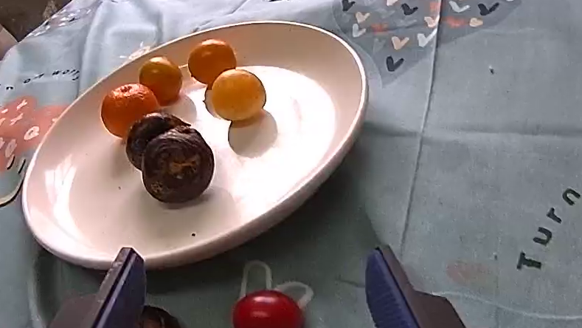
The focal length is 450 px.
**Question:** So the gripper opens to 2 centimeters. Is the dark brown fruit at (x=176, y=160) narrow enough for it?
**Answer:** No.

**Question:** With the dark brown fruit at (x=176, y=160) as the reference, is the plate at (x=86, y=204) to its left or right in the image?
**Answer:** left

